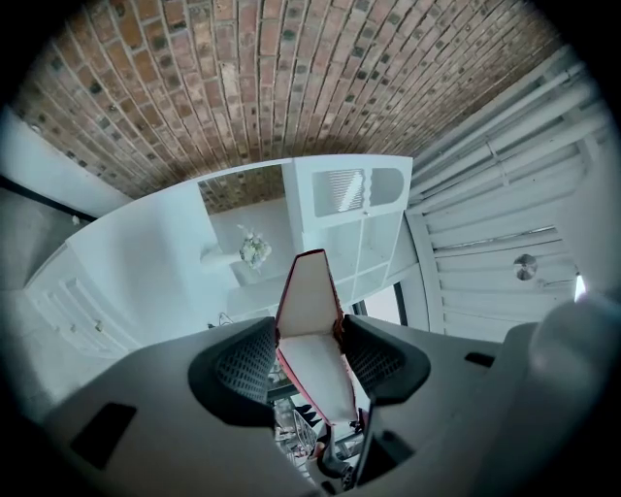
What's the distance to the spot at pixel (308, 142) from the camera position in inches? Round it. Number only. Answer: 29
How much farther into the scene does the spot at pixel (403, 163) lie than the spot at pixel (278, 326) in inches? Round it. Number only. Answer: 22
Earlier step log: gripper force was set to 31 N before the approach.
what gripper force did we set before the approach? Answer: The gripper force was set to 31 N.
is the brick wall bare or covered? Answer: Bare
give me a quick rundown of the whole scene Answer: The wrist camera looks out over a room with a red-brown brick wall and white cabinetry with open shelving. A white vase of pale flowers sits in a niche of the cabinet. In front, two dark textured fingers are around a pale item with red edges.
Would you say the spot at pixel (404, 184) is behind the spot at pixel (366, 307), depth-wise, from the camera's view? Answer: no
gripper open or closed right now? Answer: Partly open, around an item
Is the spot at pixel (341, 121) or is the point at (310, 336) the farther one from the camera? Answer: spot at pixel (341, 121)
